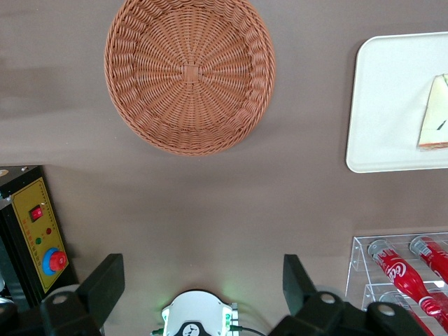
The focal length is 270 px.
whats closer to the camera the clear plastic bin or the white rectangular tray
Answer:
It looks like the white rectangular tray is nearer.
